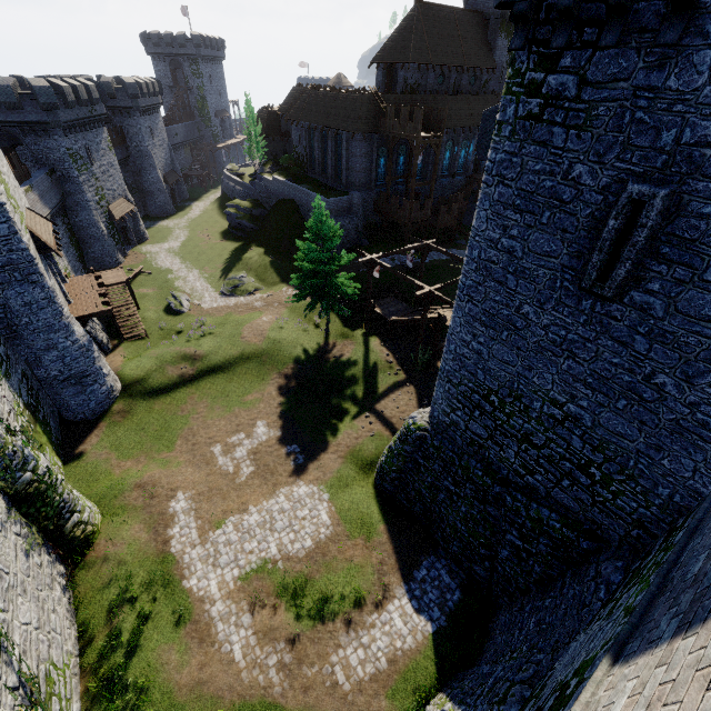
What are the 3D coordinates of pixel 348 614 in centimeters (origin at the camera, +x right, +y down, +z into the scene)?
(-29, 1049, 1438)

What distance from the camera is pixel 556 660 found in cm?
866

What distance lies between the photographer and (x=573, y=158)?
801 centimetres

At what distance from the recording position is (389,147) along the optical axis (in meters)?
37.1

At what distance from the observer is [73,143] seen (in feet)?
118

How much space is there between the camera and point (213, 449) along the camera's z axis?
21.6 meters

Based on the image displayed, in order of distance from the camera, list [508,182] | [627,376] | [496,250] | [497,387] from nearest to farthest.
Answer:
1. [627,376]
2. [508,182]
3. [496,250]
4. [497,387]

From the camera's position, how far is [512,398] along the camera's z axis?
11742 millimetres

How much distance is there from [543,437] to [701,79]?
8.96m

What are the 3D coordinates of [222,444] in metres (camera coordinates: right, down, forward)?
(-8.18, 5.51, 21.91)

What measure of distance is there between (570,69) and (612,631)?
11122 millimetres

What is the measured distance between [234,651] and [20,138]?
46460mm

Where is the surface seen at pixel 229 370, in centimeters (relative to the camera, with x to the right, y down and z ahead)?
(-973, 116, 2744)

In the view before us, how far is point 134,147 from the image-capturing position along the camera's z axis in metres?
51.6

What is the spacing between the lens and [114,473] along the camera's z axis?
66.2ft

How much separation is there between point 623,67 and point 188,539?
21759 mm

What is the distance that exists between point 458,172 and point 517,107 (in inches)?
1790

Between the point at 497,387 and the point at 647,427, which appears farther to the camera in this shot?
the point at 497,387

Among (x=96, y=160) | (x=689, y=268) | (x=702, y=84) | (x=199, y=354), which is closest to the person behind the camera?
(x=702, y=84)

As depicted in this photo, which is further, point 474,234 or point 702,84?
point 474,234

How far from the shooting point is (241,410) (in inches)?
962

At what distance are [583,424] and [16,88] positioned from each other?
4915 cm
